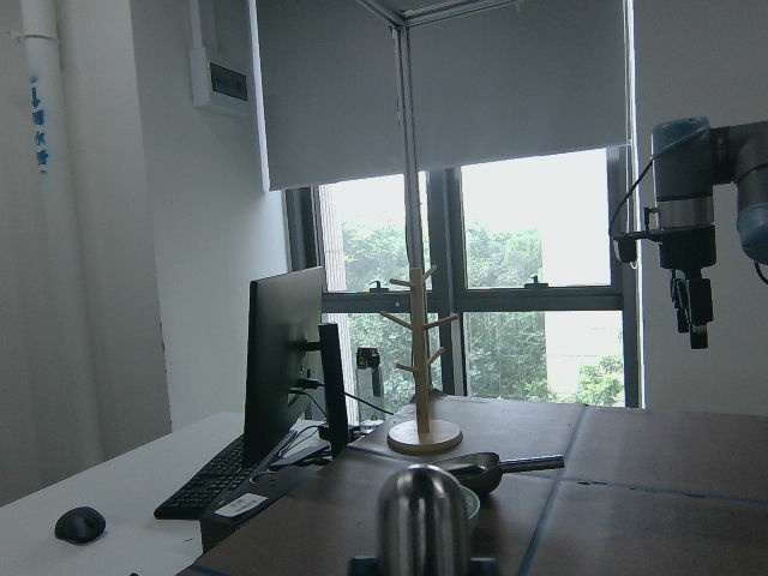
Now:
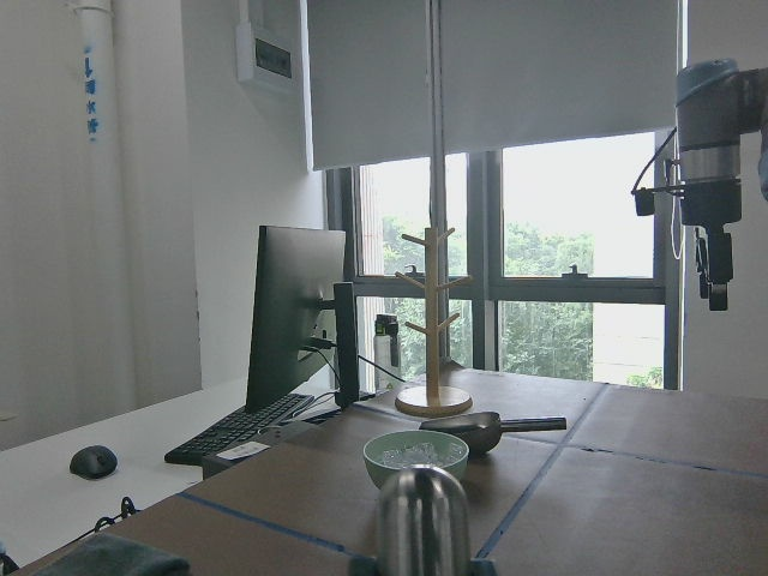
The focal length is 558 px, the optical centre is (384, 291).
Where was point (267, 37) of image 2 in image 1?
[221, 61]
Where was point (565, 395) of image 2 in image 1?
[550, 421]
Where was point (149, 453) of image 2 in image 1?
[136, 509]
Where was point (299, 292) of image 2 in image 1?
[287, 337]
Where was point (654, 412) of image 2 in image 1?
[636, 435]
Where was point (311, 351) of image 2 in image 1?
[299, 393]
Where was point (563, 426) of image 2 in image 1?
[561, 464]
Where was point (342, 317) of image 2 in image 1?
[328, 357]
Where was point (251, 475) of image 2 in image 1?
[260, 538]
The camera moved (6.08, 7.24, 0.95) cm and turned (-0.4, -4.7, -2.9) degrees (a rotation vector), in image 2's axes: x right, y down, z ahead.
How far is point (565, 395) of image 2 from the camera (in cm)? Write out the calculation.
Match in image 1: (550, 421)
Lens distortion: small
With the camera's turn undone = (550, 421) rotated by (0.4, 4.7, 2.9) degrees = (594, 430)
Parallax in y = 430 - 395 = 35 px
Pixels from centre = 430 - 291 = 139 px
Depth = (focal length * move down - pixels from centre * move ahead) / parallax = (558 * 7.24 - 139 * 0.95) / 35 = (4039.92 - 132.05) / 35 = 3907.87 / 35 = 111.7 cm
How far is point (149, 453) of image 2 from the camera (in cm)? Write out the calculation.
Match in image 1: (136, 509)
Lens distortion: small
With the camera's turn undone = (136, 509) rotated by (0.4, 4.7, 2.9) degrees = (179, 486)
Parallax in y = 486 - 453 = 33 px
Pixels from centre = 486 - 291 = 195 px
Depth = (focal length * move down - pixels from centre * move ahead) / parallax = (558 * 7.24 - 195 * 0.95) / 33 = (4039.92 - 185.25) / 33 = 3854.67 / 33 = 116.8 cm
